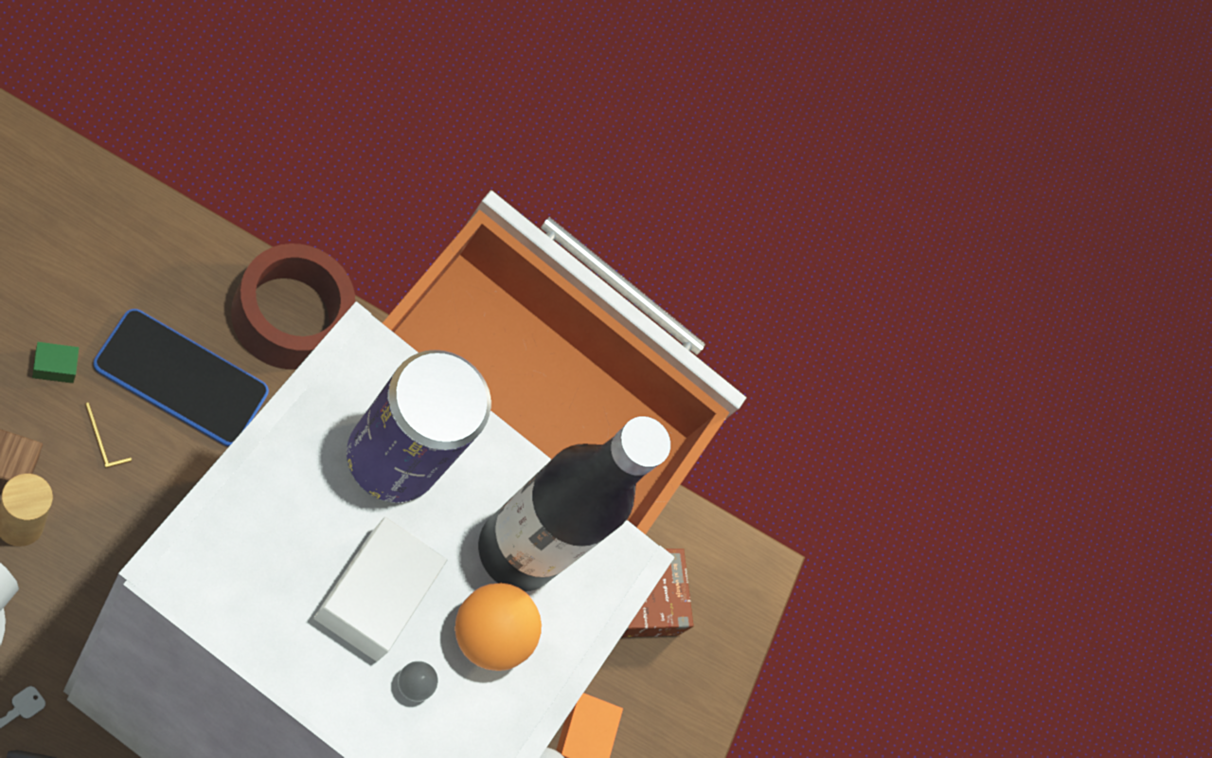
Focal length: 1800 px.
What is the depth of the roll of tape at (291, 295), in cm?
161.3
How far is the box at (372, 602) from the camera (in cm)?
115.2
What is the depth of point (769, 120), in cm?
305.2
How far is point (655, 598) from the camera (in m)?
1.633
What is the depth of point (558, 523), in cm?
110.7
